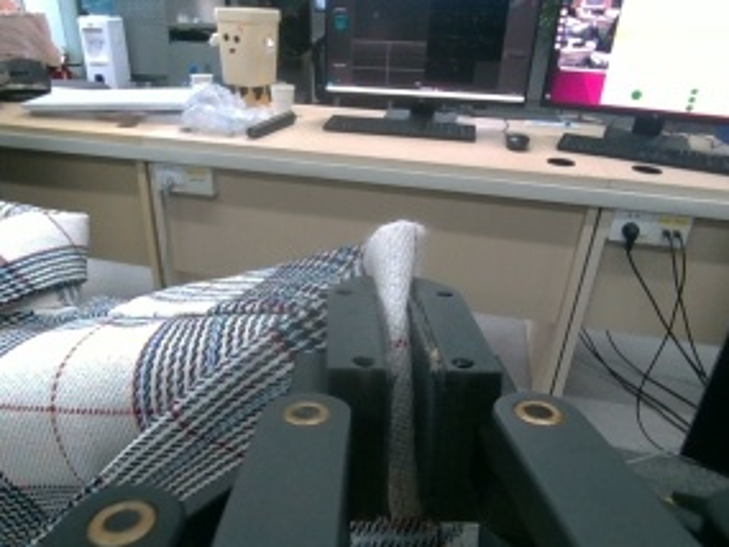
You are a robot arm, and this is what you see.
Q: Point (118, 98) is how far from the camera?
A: Approximately 170.5 cm.
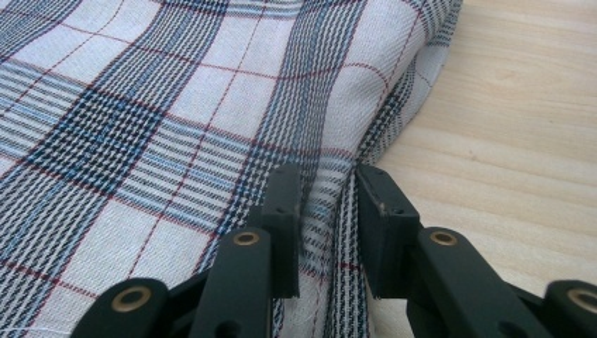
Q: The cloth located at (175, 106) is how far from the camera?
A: Approximately 11.1 cm.
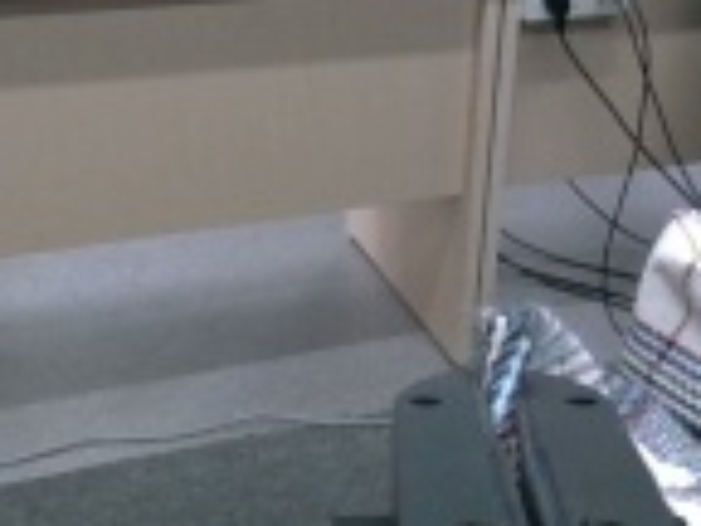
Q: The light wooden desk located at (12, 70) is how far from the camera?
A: Approximately 136.1 cm.
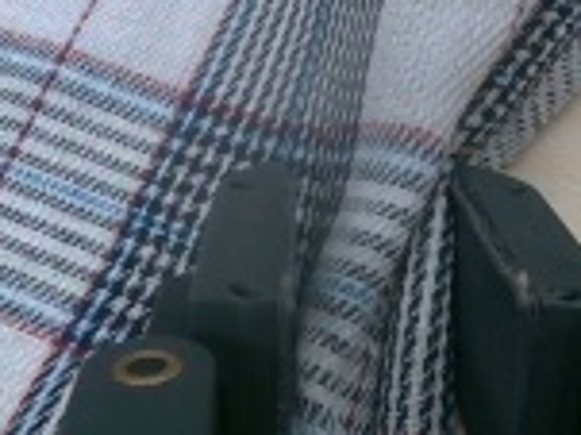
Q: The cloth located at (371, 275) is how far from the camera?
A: Approximately 8.1 cm.
